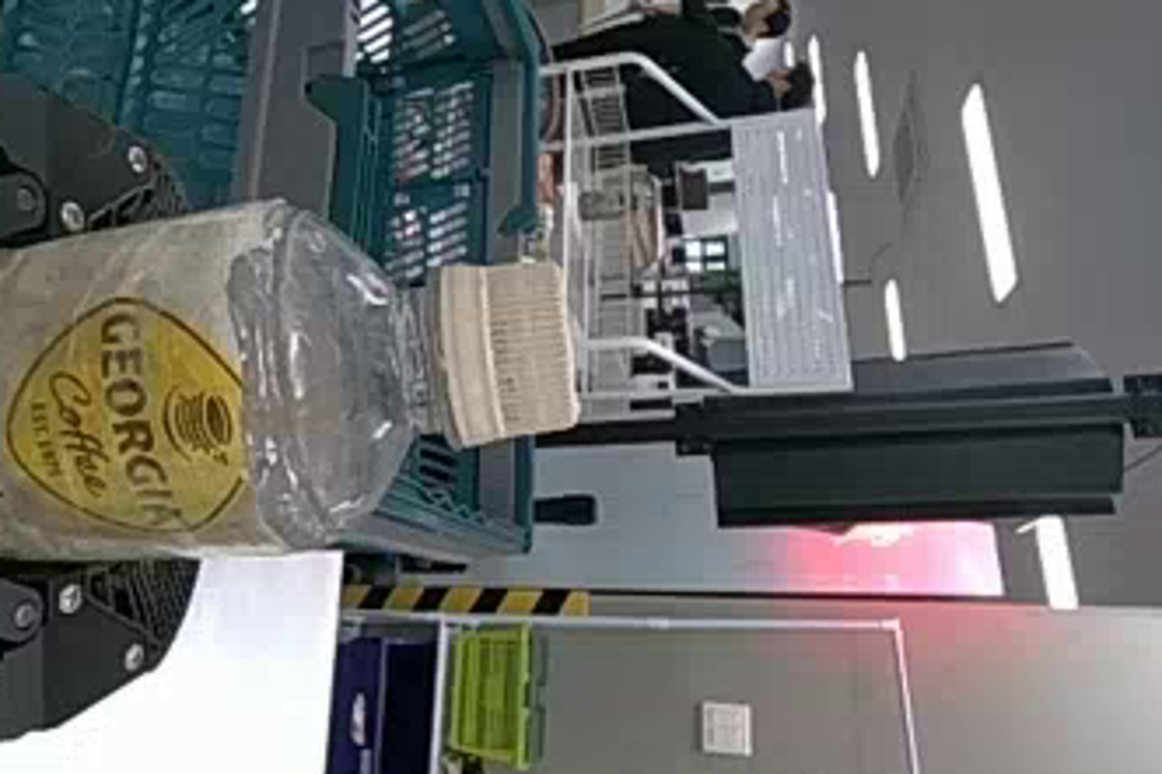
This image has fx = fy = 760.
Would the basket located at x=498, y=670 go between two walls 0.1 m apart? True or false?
False
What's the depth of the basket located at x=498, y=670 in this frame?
1.9 m
